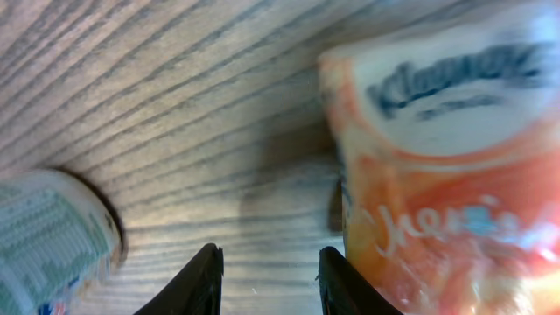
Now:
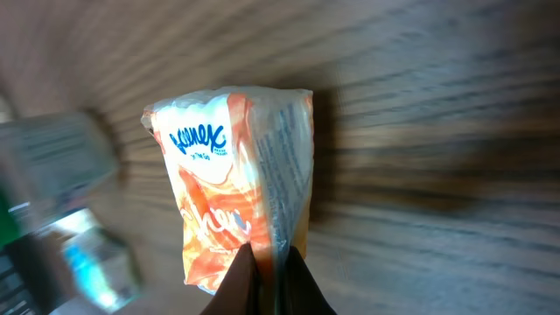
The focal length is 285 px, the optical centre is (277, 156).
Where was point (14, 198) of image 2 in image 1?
out of view
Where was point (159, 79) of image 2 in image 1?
[202, 107]
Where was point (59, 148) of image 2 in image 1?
[30, 233]
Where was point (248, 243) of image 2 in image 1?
moved
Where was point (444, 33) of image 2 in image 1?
out of view
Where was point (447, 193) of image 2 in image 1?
out of view
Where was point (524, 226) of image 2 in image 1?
out of view
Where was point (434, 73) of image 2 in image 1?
out of view
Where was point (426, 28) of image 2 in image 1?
out of view
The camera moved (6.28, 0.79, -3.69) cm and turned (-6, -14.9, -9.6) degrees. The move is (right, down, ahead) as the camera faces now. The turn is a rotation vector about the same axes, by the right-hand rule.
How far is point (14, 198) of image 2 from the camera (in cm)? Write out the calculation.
In image 1: out of view, so can't triangulate
Estimated depth ≈ 14.5 cm
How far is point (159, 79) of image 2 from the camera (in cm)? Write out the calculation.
In image 1: (202, 107)
Lens distortion: small
Without the rotation = (202, 107) rotated by (6, 14.9, 9.6) degrees = (288, 72)
Parallax in x = 288 - 159 = 129 px
Pixels from centre = 288 - 277 = 11 px
Depth = (focal length × move right - pixels from centre × move ahead) / parallax = (285 × 6.28 - 11 × (-3.69)) / 129 = (1789.8 - (-40.59)) / 129 = 1830.39 / 129 = 14.2 cm
